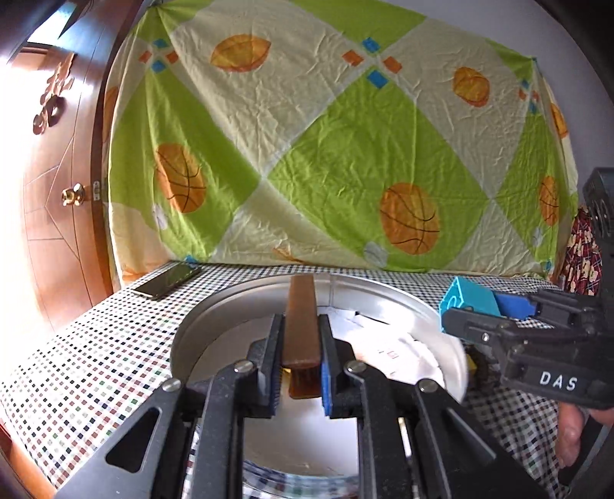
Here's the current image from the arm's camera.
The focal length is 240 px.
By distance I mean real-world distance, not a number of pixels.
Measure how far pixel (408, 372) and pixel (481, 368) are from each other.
0.100m
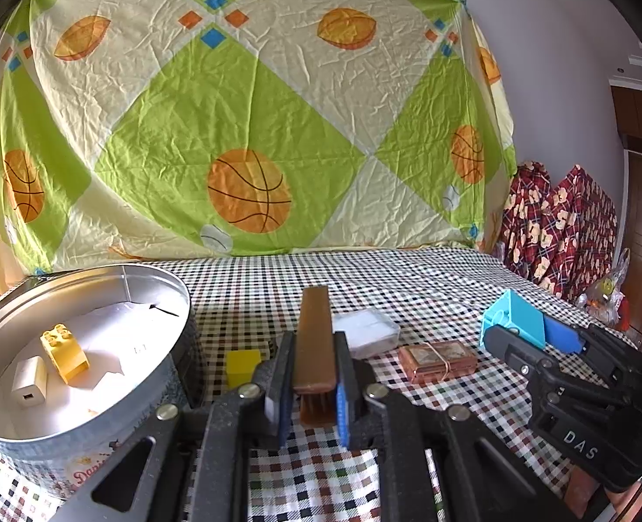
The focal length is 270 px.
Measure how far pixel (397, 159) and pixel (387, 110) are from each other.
0.111m
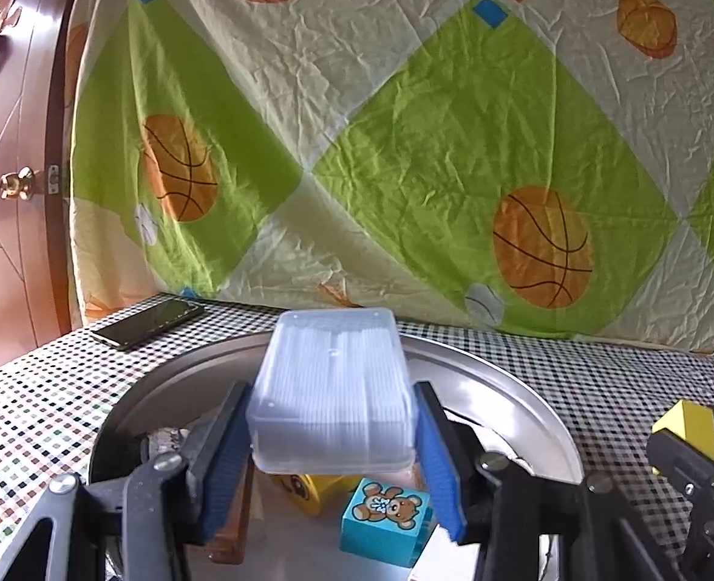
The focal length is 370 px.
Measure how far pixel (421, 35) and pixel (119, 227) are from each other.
0.545m
